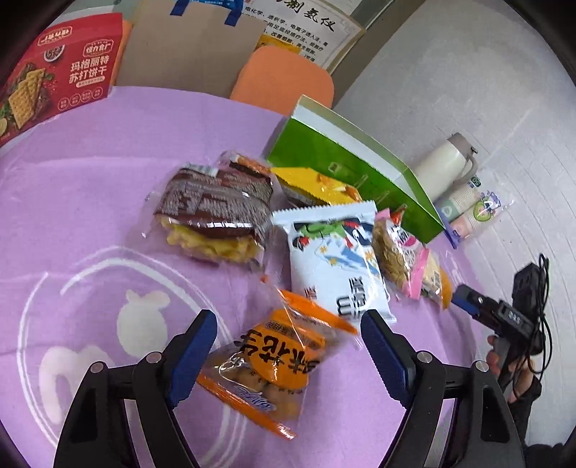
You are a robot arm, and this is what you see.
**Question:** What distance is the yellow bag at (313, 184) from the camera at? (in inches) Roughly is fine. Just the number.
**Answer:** 7

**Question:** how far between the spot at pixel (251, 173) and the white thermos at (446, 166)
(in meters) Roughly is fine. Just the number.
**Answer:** 0.62

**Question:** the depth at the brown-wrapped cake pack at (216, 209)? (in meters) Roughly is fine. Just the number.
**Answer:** 0.13

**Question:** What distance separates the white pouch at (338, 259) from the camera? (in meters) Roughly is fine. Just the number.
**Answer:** 0.14

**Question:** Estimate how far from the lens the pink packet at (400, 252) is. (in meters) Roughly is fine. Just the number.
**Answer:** 0.17

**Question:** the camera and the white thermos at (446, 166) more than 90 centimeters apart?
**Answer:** no

